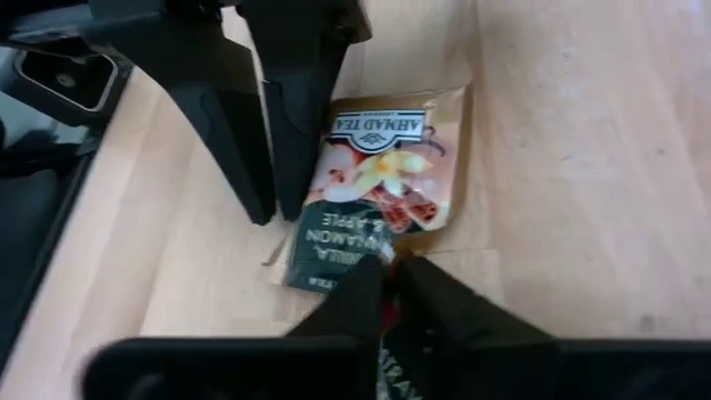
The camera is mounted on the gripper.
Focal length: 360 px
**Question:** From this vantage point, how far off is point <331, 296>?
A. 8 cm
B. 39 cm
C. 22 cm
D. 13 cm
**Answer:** A

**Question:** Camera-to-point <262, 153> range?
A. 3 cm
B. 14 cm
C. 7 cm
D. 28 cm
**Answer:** B

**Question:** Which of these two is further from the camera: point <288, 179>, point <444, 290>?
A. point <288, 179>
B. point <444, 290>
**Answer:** A

